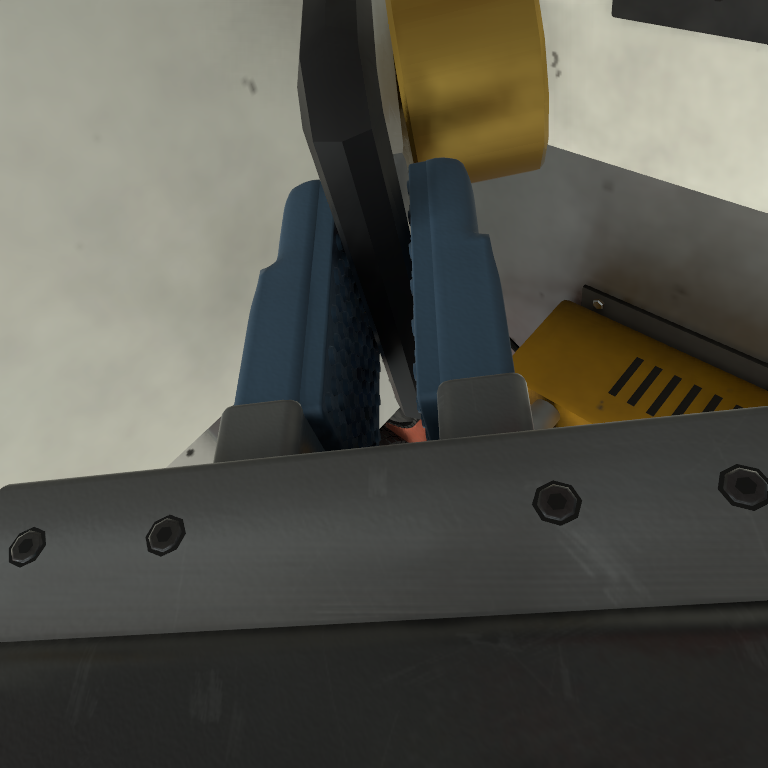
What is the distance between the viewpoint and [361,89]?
8.6 cm

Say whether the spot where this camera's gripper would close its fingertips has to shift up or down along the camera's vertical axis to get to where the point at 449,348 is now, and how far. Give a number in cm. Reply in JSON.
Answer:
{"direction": "down", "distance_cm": 2.4}

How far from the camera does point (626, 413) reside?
534mm

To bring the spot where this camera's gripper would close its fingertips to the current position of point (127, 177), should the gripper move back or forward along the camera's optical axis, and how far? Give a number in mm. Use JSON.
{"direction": "forward", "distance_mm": 70}

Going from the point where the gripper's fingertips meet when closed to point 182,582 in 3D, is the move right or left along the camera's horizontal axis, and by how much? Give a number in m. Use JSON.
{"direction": "left", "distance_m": 0.023}

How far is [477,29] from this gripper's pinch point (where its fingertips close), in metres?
0.050

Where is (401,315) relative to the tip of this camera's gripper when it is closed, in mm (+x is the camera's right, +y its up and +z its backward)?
(2, -16, 13)

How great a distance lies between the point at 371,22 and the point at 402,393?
0.072 meters

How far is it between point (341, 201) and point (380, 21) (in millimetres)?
95

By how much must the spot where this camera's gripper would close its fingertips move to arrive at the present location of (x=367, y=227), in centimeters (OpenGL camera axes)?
(-0.4, -0.4, 3.1)

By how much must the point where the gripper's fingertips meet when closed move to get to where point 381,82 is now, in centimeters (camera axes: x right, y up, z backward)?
(-0.2, 4.2, -1.6)

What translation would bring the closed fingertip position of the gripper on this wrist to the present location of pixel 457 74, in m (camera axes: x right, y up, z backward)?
(0.014, 0.038, -0.005)

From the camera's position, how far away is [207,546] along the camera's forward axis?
68 mm

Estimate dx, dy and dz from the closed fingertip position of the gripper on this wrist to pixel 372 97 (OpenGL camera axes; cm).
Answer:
(-0.3, 1.2, 4.1)

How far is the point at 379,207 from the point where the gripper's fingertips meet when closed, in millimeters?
33

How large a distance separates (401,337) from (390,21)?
71 millimetres

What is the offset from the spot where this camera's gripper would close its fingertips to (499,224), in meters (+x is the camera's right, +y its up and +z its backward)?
(0.116, 0.133, -0.497)

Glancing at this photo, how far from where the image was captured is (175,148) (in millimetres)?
206

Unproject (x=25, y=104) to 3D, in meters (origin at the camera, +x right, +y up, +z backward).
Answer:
(-0.098, 0.077, -0.168)

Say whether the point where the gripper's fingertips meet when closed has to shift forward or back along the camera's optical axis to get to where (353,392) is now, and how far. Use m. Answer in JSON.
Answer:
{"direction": "back", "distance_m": 0.023}
